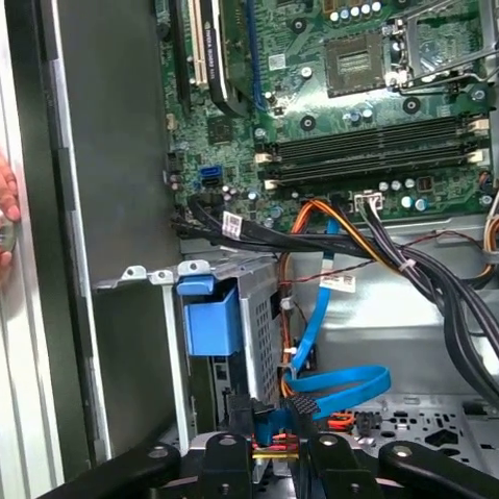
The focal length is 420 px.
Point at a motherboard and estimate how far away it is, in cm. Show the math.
Position in the image: (342, 101)
Opposite edges: (167, 115), (489, 115)
Span in the image = 489 - 167 = 322 px
Actual span ≈ 24.4 cm
Distance from the camera = focal length · actual span / span in the image = 420 · 24.4 / 322 = 31.8 cm
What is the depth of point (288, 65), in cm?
32.3
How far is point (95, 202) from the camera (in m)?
0.230
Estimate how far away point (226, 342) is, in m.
0.203
